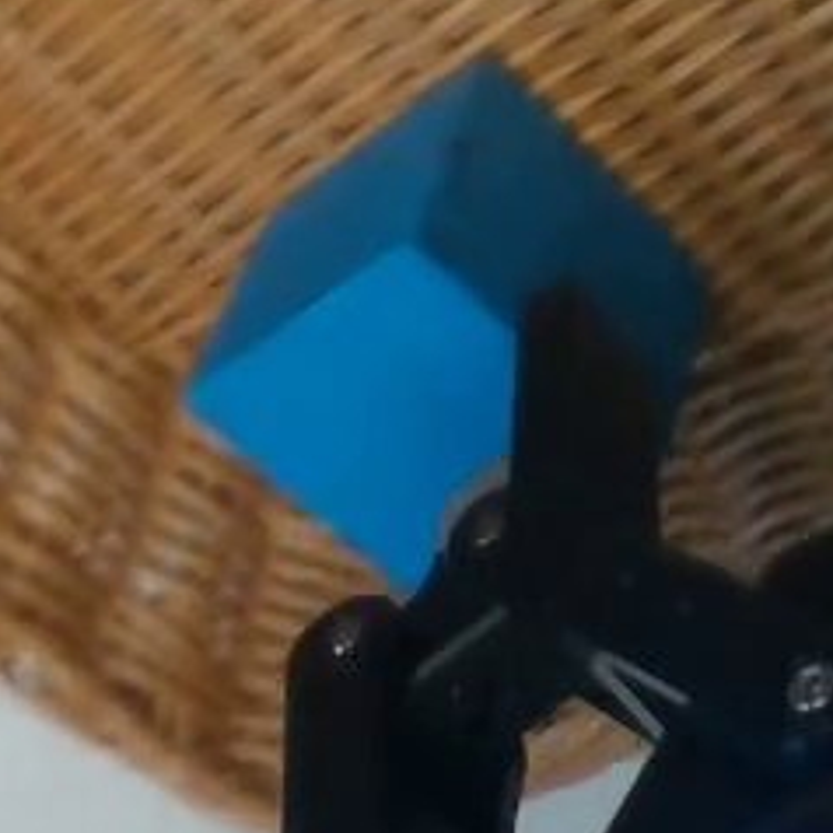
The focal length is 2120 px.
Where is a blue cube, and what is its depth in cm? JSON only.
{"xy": [355, 372], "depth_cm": 29.1}
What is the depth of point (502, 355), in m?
0.28
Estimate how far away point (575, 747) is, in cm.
34.3
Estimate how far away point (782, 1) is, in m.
0.30
